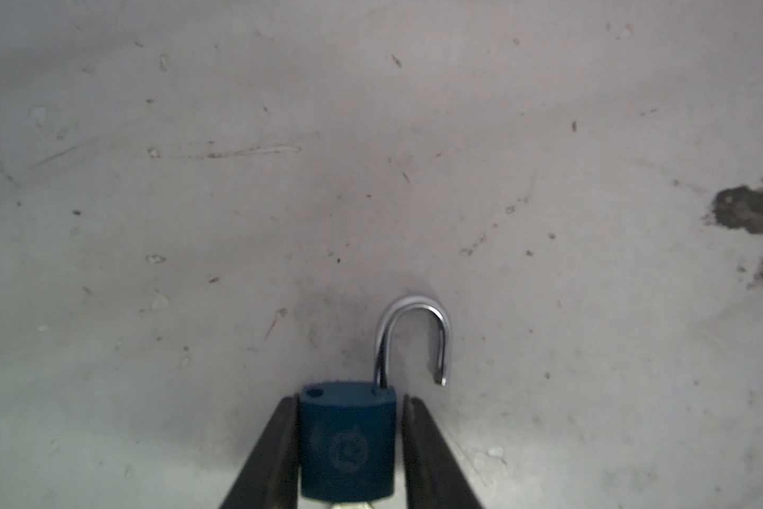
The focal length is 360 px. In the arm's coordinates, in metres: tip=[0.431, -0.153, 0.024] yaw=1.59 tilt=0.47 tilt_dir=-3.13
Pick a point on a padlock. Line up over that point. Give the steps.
Padlock: pixel (348, 412)
Spot straight below the gripper: (352, 423)
Offset right in the image ~ -0.001 m
Offset up in the image ~ 0.007 m
Image right, in the arm's axes = (cos(yaw), sin(yaw)) = (cos(1.59), sin(1.59)) = (-0.019, 1.000)
Image up, in the arm's axes = (-sin(yaw), cos(yaw)) = (-1.000, -0.019)
Move = offset right * image right + offset up * image up = -0.001 * (-0.019, 1.000) + 0.007 * (-1.000, -0.019) = (-0.007, -0.001) m
Target = tip + move = (0.431, -0.153) + (-0.007, -0.001) = (0.424, -0.154) m
Distance to move = sqrt((-0.007)**2 + (-0.001)**2) = 0.007 m
Lined up before moving (within 0.02 m)? 0.007 < 0.02, so yes
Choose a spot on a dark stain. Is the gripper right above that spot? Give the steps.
Dark stain: pixel (760, 212)
Spot straight below the gripper: (352, 423)
Offset right in the image ~ 0.112 m
Offset up in the image ~ 0.053 m
Image right, in the arm's axes = (cos(yaw), sin(yaw)) = (cos(1.59), sin(1.59)) = (-0.019, 1.000)
Image up, in the arm's axes = (-sin(yaw), cos(yaw)) = (-1.000, -0.019)
Move = offset right * image right + offset up * image up = 0.112 * (-0.019, 1.000) + 0.053 * (-1.000, -0.019) = (-0.055, 0.111) m
Target = tip + move = (0.431, -0.153) + (-0.055, 0.111) = (0.376, -0.042) m
Distance to move = sqrt((-0.055)**2 + 0.111**2) = 0.124 m
Lined up (within 0.02 m)? 0.124 >= 0.02, so no
